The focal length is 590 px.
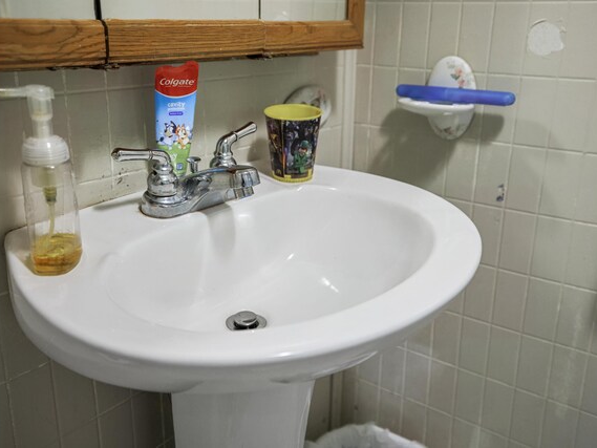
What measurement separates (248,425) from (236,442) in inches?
1.2

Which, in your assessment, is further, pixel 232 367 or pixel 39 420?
pixel 39 420

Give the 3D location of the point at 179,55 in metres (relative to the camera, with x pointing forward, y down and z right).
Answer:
(0.73, -0.21, -0.15)

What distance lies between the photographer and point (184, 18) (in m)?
0.75

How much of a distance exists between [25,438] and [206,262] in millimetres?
327

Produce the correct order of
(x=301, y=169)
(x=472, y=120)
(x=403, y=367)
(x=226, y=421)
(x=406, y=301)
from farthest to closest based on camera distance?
(x=403, y=367), (x=472, y=120), (x=301, y=169), (x=226, y=421), (x=406, y=301)

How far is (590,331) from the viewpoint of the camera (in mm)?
1058

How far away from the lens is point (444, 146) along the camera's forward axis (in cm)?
115

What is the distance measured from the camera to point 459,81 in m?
1.08

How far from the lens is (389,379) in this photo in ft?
4.38

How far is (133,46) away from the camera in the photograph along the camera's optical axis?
0.68m

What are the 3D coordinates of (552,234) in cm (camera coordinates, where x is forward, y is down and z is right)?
(106, 2, 46)

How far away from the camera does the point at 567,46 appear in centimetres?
97

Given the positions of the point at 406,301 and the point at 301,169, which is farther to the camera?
the point at 301,169

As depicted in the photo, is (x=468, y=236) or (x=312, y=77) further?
(x=312, y=77)

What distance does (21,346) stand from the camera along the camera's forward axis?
751mm

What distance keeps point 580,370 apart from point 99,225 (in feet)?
2.92

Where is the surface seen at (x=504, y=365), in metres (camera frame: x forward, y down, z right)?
(1.17, 0.28, 0.41)

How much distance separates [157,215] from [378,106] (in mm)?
606

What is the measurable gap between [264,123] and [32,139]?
1.58 ft

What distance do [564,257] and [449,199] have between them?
241 millimetres

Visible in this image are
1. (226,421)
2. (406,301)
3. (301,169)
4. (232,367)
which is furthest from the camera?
(301,169)

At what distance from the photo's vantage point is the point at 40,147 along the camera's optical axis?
0.61m
